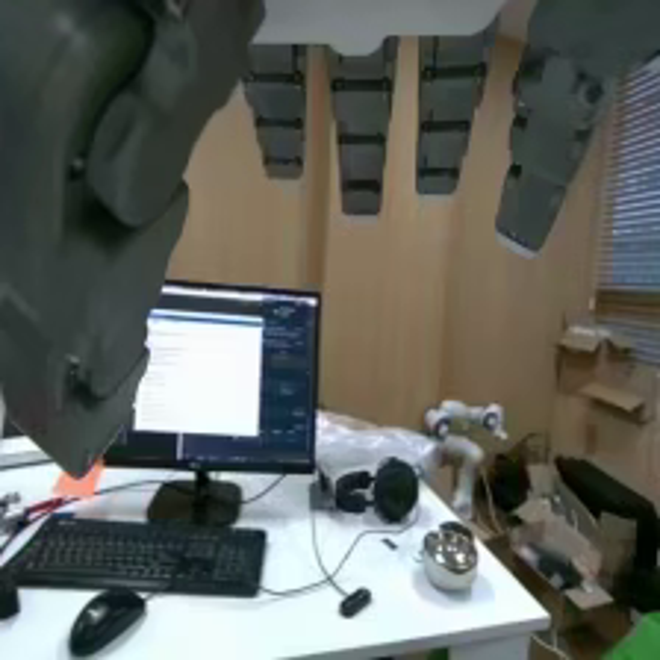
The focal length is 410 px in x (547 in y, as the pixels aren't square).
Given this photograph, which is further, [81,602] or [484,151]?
[484,151]

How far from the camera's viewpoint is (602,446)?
8.872 feet

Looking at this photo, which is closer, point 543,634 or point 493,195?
point 543,634

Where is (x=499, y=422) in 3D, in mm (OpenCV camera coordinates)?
(1080, 465, 2633)

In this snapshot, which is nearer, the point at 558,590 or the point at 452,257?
the point at 558,590

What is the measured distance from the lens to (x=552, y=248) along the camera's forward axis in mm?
3129

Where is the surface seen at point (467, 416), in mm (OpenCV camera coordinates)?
(872, 438, 2651)

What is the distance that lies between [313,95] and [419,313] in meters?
1.26

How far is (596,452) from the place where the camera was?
2.75m

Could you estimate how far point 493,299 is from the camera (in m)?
3.06

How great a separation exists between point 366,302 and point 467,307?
0.91 meters

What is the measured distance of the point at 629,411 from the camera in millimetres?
2529

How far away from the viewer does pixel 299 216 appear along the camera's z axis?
8.625 ft

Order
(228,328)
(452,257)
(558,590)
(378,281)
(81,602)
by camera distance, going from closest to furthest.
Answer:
(81,602)
(228,328)
(558,590)
(378,281)
(452,257)

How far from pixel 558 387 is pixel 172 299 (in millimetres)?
3136

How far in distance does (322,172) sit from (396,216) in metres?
0.53

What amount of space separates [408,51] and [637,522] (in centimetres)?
232.5

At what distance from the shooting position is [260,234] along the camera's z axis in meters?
2.59

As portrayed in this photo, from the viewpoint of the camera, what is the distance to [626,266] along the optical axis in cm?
278.8

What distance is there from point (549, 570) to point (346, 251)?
166.3 cm

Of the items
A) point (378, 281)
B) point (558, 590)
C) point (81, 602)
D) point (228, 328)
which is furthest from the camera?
point (378, 281)

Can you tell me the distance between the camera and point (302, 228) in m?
2.64

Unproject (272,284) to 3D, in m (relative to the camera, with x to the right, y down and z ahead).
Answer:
(-0.401, -0.216, 2.628)
